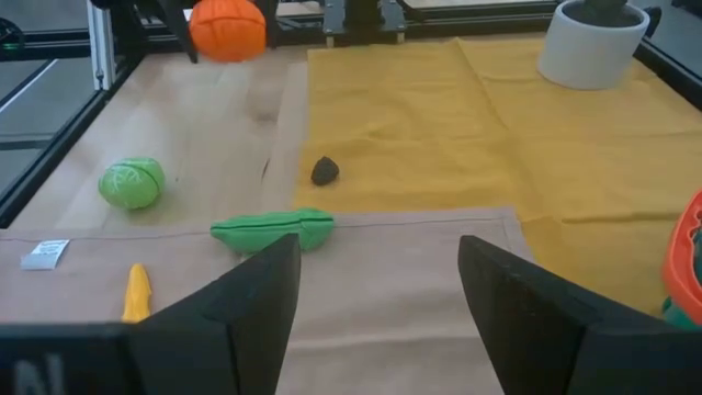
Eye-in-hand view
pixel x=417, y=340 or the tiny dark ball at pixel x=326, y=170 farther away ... The tiny dark ball at pixel x=326, y=170
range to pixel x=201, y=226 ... 31.2 cm
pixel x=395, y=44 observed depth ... 54.3 cm
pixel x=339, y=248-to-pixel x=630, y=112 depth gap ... 11.1 cm
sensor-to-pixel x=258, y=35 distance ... 24.8 cm
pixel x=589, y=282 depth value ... 26.0 cm
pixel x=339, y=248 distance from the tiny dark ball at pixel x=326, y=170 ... 8.3 cm
